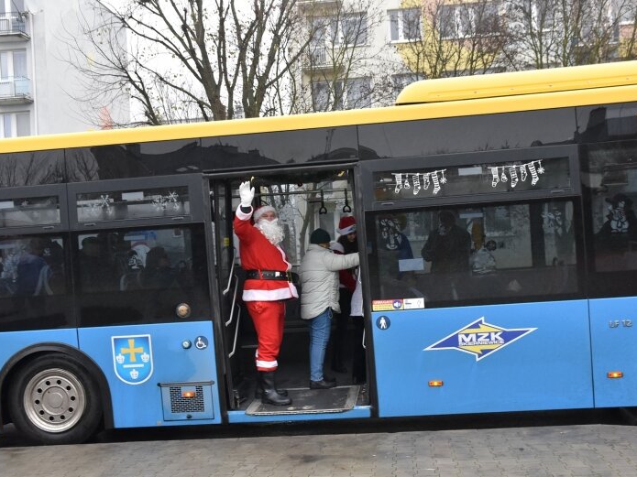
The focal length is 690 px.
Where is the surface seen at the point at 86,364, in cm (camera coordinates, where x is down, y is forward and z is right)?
(112, 612, -205)

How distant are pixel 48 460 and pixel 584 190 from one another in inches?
191

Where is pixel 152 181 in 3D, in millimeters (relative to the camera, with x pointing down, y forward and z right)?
(-497, 6055, -1451)

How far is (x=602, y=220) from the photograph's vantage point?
5720 mm

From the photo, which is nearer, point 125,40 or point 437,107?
point 437,107

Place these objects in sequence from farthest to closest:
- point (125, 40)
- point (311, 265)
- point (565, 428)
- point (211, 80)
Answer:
point (125, 40) > point (211, 80) > point (311, 265) > point (565, 428)

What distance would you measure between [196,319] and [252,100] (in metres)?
10.5

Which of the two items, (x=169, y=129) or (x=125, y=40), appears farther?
(x=125, y=40)

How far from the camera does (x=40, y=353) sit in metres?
6.25

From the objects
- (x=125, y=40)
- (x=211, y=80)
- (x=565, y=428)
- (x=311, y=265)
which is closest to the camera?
(x=565, y=428)

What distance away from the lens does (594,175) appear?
571 centimetres

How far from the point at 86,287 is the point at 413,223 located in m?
2.94

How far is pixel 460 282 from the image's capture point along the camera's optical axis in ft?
19.1

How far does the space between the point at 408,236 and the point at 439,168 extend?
63 centimetres

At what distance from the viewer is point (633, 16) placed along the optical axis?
18.1 m

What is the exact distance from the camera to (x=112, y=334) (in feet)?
20.1

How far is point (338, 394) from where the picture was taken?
6378 millimetres

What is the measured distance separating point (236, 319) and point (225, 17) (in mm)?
10612

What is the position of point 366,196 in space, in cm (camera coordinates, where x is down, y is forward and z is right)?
(-36, 586, 40)

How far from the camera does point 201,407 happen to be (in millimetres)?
6040

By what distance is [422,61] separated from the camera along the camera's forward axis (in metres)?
19.6

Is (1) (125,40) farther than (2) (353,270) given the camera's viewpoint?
Yes

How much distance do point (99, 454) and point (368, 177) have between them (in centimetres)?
315
